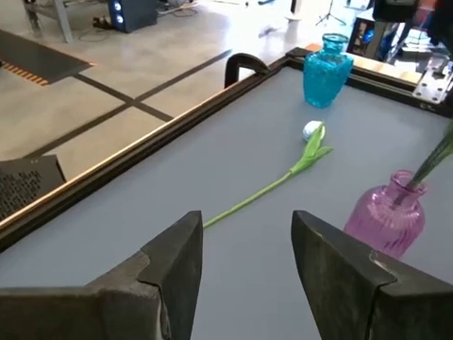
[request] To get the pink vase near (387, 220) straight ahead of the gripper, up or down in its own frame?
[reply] Shift down.
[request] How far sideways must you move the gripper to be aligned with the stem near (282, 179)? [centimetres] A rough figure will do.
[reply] It comes to 8 cm right.
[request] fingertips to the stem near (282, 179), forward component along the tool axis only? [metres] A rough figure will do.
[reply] Roughly 0.32 m ahead of the tips.
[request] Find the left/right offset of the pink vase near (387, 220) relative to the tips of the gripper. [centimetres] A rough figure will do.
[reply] About 14 cm right.
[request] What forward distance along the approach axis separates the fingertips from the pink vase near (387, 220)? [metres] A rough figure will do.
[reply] 0.15 m.
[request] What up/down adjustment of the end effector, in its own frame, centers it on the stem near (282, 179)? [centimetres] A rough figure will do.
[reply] Shift 11 cm down.
